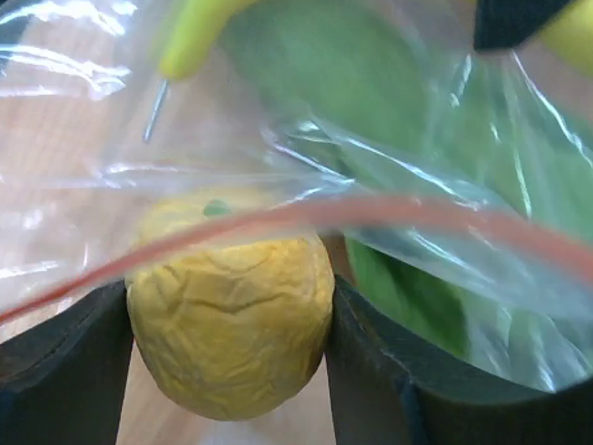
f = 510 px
**Question:** Depth reading at the spot at (223, 398), in centimeters? Just the number.
**Answer:** 11.4

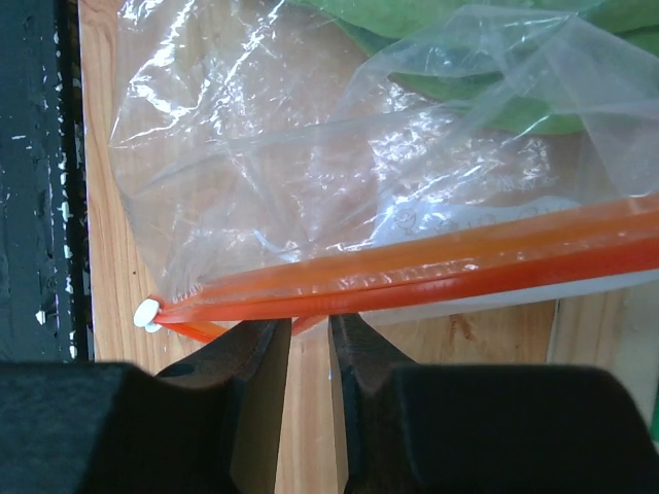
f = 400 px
**Question:** Depth reading at the spot at (404, 109), in centimeters? Just the number.
**Answer:** 18.4

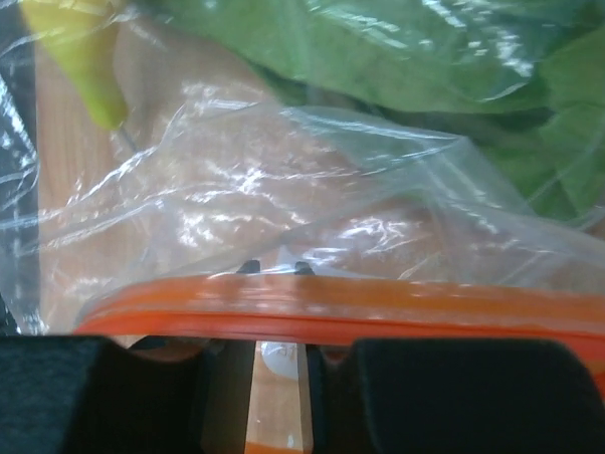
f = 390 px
**Question:** Depth reading at the spot at (64, 268), in centimeters? Just the number.
**Answer:** 20.2

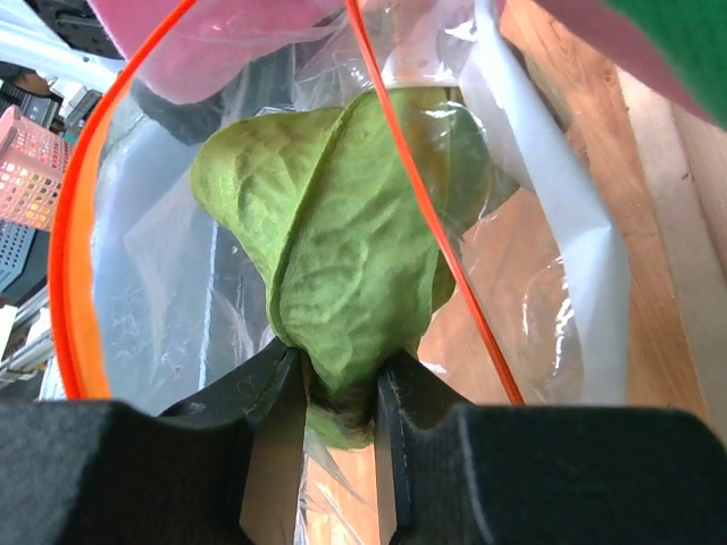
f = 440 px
**Question:** Depth reading at the spot at (475, 523), in centimeters? Just the number.
**Answer:** 3.4

